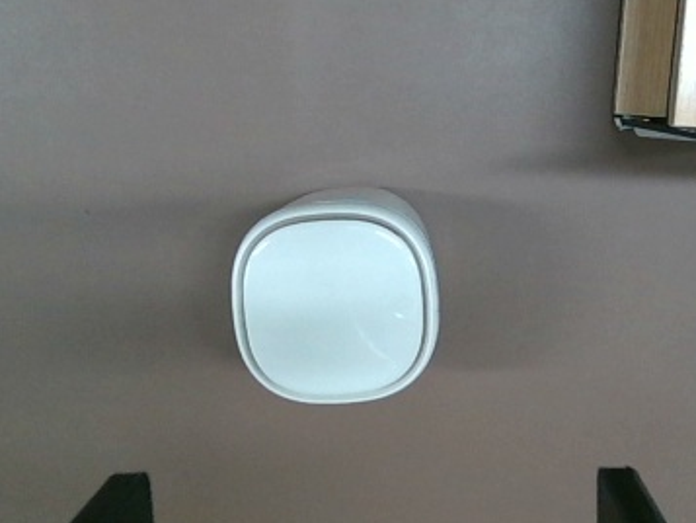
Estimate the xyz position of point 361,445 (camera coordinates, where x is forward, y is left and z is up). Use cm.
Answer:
(66.1, -1.4, -15.7)

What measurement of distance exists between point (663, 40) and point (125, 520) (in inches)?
20.84

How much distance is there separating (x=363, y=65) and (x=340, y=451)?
327 millimetres

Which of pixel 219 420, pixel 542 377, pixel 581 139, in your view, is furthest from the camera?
pixel 219 420

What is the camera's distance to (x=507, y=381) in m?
0.632

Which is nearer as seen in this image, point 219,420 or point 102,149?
point 102,149

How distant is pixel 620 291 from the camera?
60.4cm

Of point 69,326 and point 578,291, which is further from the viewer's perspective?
point 69,326

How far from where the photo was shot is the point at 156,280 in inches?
25.52

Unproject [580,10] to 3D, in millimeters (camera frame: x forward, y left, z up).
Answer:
(557, -180, 195)

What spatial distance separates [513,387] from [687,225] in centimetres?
19.7

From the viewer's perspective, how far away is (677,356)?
2.001ft

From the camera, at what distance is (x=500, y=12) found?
56.5cm

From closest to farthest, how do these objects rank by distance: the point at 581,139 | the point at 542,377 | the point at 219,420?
the point at 581,139 < the point at 542,377 < the point at 219,420

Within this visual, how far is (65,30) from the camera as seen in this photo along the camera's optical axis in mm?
610

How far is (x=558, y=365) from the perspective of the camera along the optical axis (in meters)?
0.624

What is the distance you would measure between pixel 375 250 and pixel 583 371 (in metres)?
0.250

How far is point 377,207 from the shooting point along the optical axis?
1.593ft

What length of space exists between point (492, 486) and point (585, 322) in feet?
0.545

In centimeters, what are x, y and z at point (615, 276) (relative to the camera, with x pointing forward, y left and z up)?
(60.1, -22.0, -1.2)

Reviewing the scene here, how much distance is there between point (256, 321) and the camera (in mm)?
499

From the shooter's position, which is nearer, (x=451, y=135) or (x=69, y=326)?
(x=451, y=135)

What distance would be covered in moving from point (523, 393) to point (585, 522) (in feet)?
0.432
